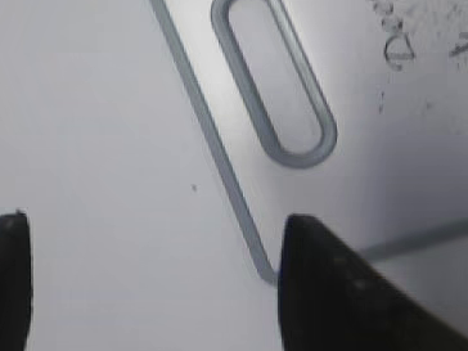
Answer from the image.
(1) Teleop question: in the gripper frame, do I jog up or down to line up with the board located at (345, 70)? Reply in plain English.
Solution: For pointing at the board located at (345, 70), the required vertical shift in the gripper's own frame is down.
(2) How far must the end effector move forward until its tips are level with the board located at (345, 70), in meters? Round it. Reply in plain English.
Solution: In the gripper's forward direction, the gap from the tips to the board located at (345, 70) measures 0.22 m.
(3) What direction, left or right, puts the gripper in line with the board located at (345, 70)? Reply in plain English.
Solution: The board located at (345, 70) lies to the gripper's right.
